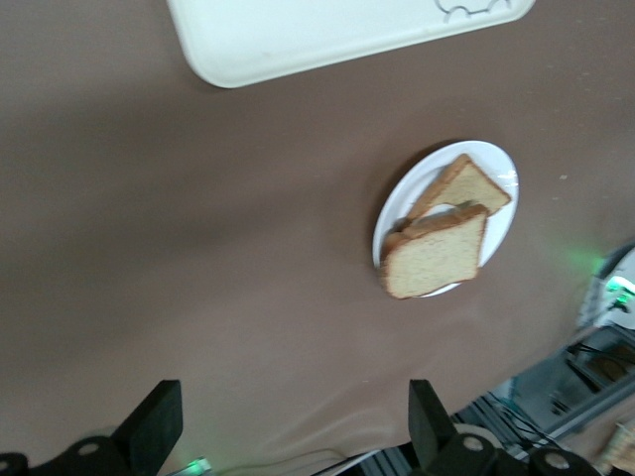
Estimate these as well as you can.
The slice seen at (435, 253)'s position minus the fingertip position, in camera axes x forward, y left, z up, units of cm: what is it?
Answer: (30.7, -15.1, 4.9)
